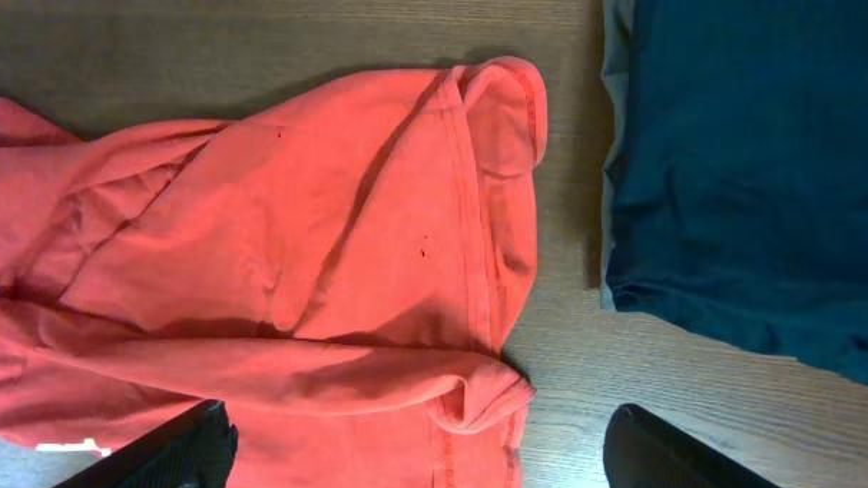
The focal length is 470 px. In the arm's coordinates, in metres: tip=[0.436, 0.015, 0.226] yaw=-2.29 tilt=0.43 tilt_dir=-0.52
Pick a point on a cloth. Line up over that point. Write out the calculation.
Cloth: pixel (271, 262)
Spot straight below the gripper: (449, 305)
Gap right in the picture ≈ -0.126 m
Gap up in the picture ≈ 0.028 m
Picture right, in the arm's axes = (cos(yaw), sin(yaw)) = (cos(-2.29), sin(-2.29)) = (-0.659, -0.752)
Picture up, in the arm's axes = (-sin(yaw), cos(yaw)) = (0.752, -0.659)
Move = gap right * picture right + gap up * picture up = -0.126 * (-0.659, -0.752) + 0.028 * (0.752, -0.659) = (0.104, 0.076) m
Goal = tip + move = (0.436, 0.015) + (0.104, 0.076) = (0.540, 0.091) m
Length of the move = sqrt(0.104^2 + 0.076^2) = 0.129 m
Already lined up (within 0.02 m)? 0.129 >= 0.02, so no
